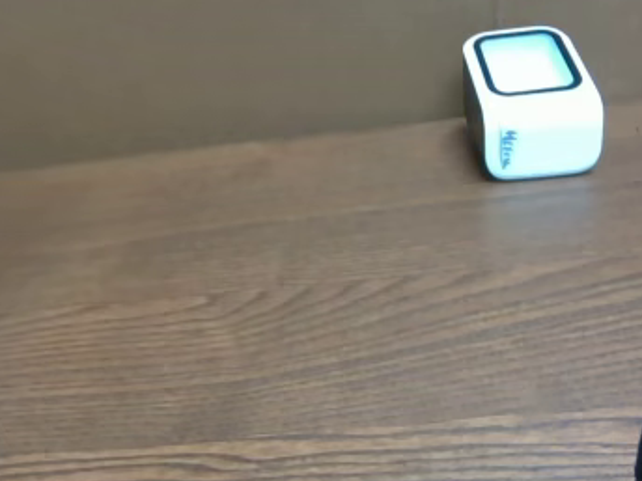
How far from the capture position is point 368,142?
0.583m

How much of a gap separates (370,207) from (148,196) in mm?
203

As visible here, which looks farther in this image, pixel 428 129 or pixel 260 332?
pixel 428 129

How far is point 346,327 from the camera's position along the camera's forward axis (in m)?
0.367

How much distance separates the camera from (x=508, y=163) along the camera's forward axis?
0.483 metres

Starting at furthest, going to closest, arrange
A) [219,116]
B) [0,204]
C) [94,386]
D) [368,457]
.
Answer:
[219,116] → [0,204] → [94,386] → [368,457]

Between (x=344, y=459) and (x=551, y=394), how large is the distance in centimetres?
10.9

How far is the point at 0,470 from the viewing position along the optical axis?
0.982ft

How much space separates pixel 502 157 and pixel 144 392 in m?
0.318

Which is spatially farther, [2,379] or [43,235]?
[43,235]

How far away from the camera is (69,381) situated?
1.149ft

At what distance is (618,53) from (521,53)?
143 mm

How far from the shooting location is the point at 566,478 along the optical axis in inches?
10.66

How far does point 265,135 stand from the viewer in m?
0.631

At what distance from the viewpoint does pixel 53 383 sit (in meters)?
0.350

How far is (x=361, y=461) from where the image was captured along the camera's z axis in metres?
0.287

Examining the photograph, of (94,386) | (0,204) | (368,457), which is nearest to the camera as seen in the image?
(368,457)

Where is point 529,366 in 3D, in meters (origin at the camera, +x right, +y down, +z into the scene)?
(0.108, 0.066, 0.326)

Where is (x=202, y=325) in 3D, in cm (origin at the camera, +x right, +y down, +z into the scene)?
(-7.5, 5.3, 38.1)

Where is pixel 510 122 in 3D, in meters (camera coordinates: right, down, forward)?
(0.143, -0.091, 0.467)

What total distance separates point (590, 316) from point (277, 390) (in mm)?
182

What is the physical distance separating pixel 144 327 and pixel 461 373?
0.645ft

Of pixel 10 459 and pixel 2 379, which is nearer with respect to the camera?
pixel 10 459
